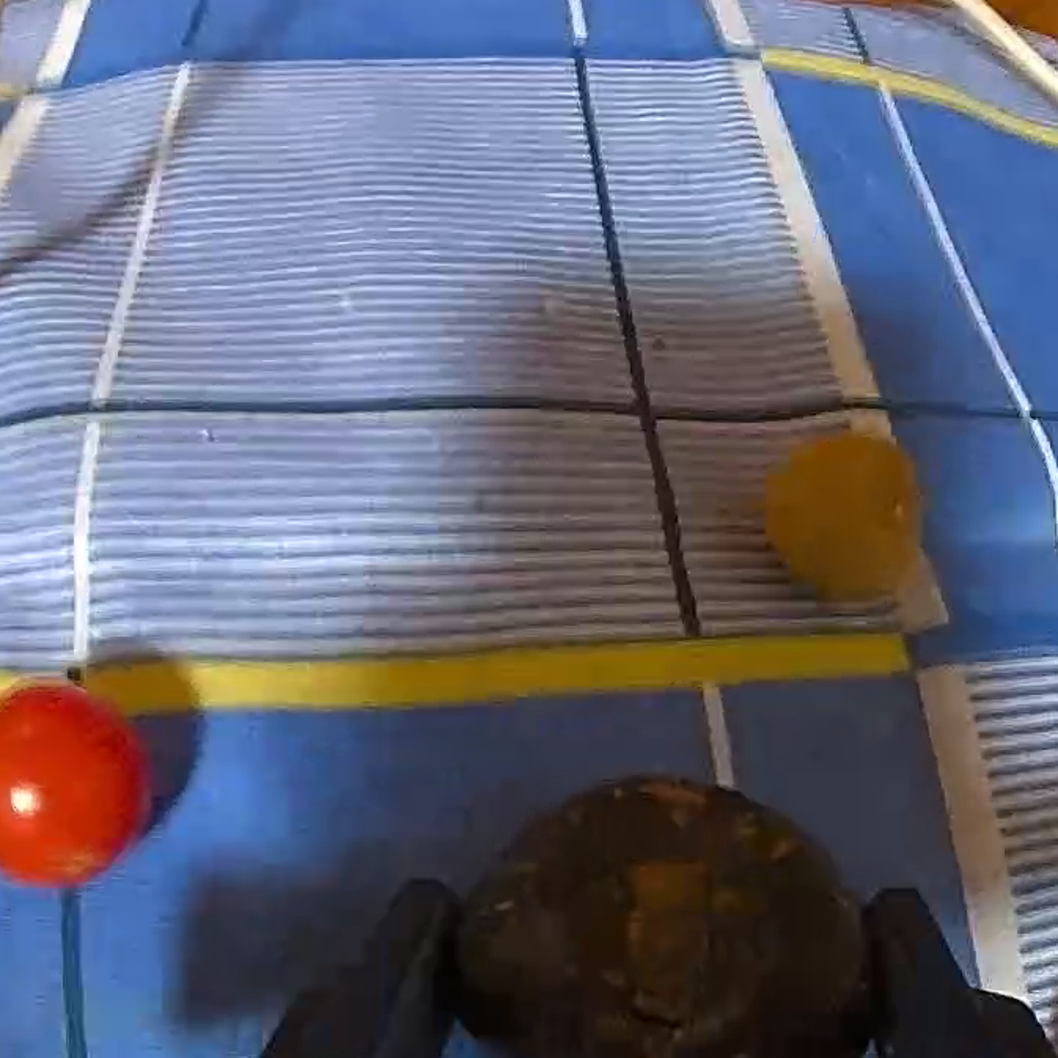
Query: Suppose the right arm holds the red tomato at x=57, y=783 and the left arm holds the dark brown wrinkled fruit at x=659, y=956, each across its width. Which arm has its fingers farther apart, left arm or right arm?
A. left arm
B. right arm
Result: A. left arm
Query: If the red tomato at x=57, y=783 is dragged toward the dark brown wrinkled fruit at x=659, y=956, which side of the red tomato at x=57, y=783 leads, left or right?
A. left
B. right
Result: B. right
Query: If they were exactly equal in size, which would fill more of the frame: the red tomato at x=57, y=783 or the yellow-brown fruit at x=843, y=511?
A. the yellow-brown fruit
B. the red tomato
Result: B. the red tomato
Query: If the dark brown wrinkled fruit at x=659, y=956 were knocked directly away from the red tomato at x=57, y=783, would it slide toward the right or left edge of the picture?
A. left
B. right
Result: B. right
